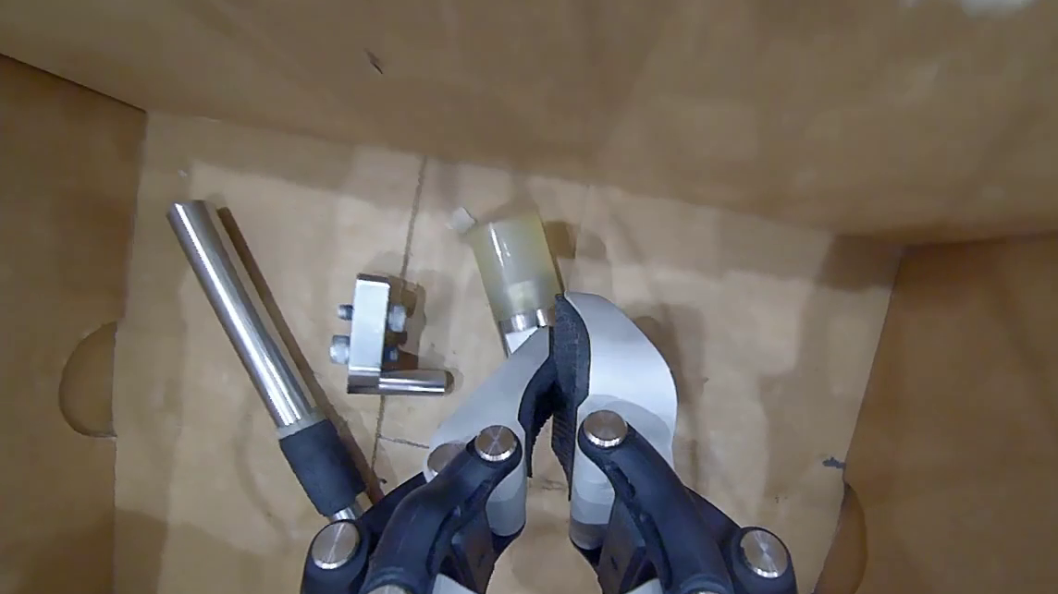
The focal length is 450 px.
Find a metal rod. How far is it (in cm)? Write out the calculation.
Pixel: (232, 293)
Edges: (183, 202), (299, 421)
Size in the image = sqrt((299 - 183)^2 + (421 - 202)^2) = 248 px
Physical size ≈ 8.6 cm
Distance from the camera = focal length * physical size / size in the image = 450 * 8.6 / 248 = 15.6 cm
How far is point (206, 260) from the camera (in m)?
0.154
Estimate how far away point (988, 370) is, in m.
0.110
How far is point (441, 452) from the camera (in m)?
0.085
